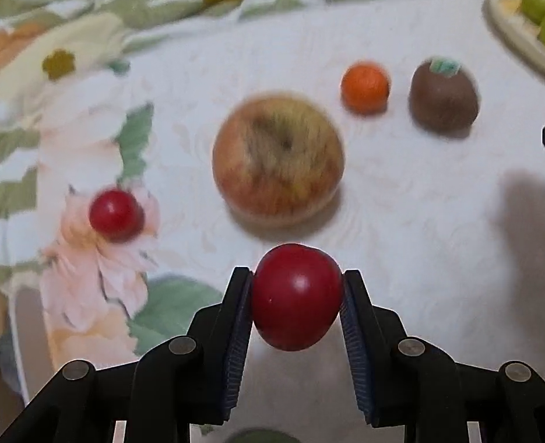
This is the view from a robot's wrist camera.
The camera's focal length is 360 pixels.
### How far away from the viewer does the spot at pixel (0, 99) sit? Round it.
49 centimeters

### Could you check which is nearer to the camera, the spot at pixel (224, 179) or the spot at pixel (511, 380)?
the spot at pixel (511, 380)

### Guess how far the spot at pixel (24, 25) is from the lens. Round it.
56 centimeters

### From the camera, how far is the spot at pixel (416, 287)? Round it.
20 centimeters

